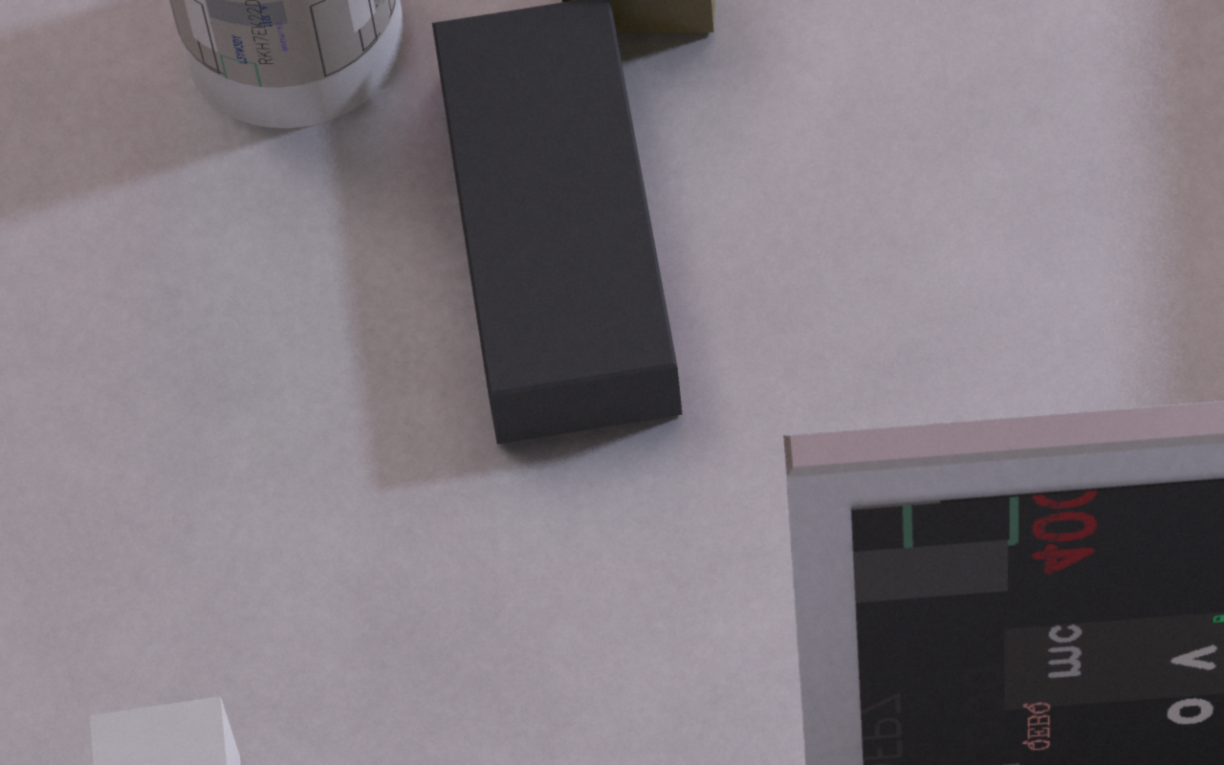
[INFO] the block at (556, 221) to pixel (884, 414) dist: 0.08 meters
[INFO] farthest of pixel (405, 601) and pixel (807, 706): Pixel (405, 601)
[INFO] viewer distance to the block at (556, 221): 0.83 meters
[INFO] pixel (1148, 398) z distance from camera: 0.82 meters
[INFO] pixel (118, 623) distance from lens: 0.81 meters
